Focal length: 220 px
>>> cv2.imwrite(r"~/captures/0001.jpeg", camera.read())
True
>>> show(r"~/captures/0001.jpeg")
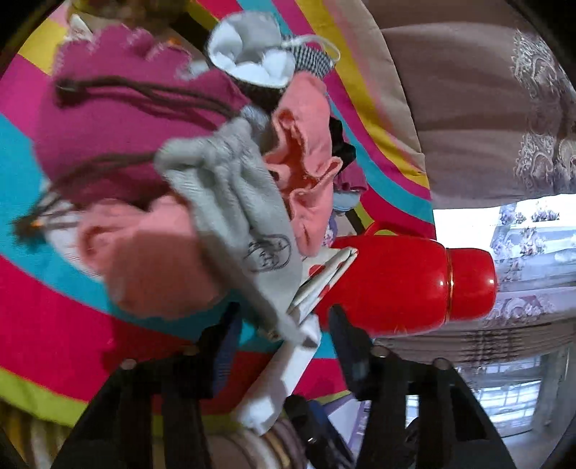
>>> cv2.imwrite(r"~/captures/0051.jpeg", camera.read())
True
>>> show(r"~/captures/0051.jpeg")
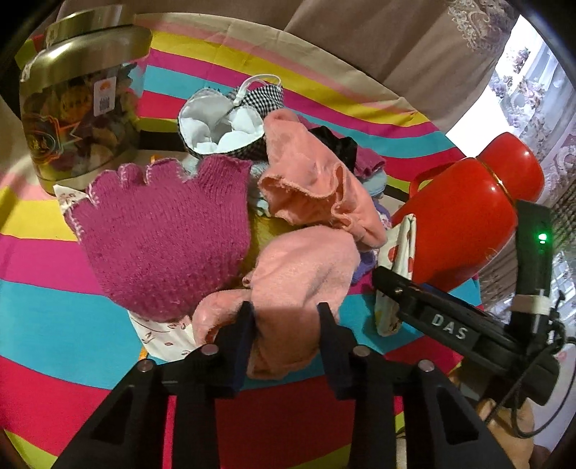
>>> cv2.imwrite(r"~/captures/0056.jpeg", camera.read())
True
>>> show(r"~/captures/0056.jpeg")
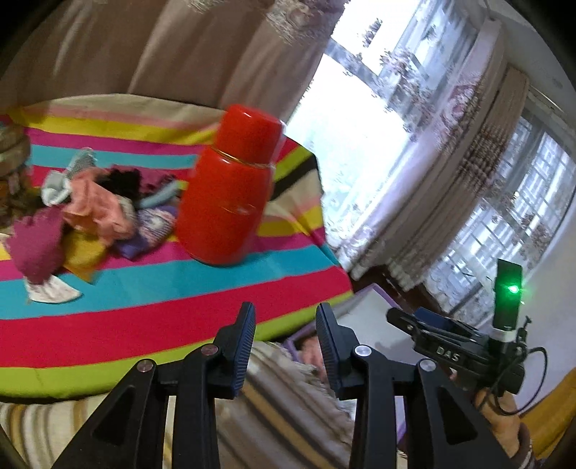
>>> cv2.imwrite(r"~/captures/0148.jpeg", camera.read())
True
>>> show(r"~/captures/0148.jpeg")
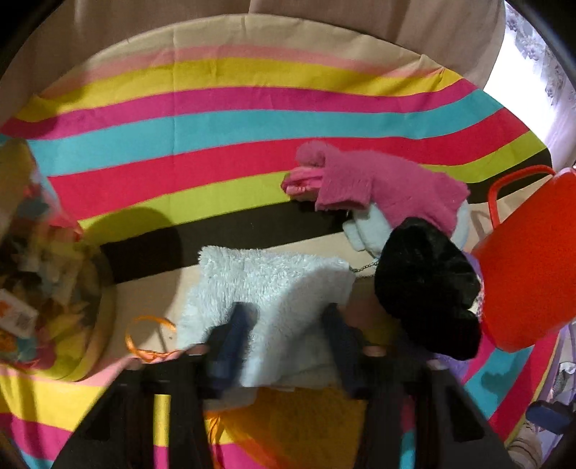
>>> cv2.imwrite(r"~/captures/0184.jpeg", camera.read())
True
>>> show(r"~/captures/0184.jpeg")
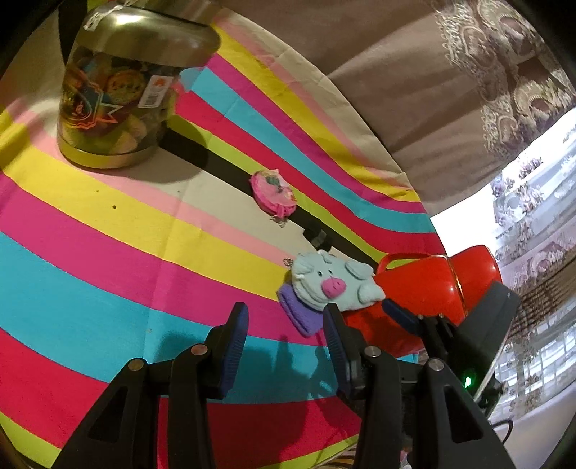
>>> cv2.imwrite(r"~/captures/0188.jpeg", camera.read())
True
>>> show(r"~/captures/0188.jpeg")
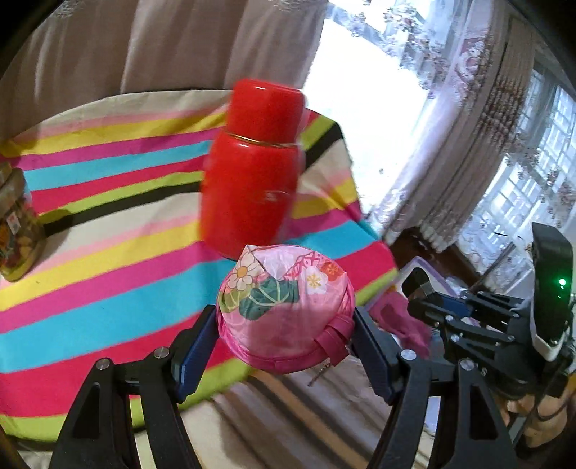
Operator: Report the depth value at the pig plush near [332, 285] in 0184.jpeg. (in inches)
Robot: About 8.7 inches
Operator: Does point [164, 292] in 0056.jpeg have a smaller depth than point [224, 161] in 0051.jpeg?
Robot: No
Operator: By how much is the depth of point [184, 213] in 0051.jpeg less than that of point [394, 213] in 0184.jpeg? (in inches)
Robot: 18.3 inches
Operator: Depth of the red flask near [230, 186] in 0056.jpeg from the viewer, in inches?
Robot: About 10.3 inches
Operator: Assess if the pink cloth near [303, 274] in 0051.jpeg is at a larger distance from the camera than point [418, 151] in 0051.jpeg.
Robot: No
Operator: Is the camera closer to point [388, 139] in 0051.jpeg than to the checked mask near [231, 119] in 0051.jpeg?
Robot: No
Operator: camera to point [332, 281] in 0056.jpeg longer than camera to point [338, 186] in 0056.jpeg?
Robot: No
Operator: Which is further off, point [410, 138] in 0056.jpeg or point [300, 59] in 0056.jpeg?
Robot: Point [410, 138] in 0056.jpeg
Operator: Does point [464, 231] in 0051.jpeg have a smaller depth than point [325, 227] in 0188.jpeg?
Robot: Yes
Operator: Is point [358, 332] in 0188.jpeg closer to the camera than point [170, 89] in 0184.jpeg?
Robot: Yes
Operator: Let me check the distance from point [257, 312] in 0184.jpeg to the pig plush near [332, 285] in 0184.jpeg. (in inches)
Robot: About 3.1 inches
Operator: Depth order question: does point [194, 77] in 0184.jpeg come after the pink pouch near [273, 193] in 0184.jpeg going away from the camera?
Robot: No
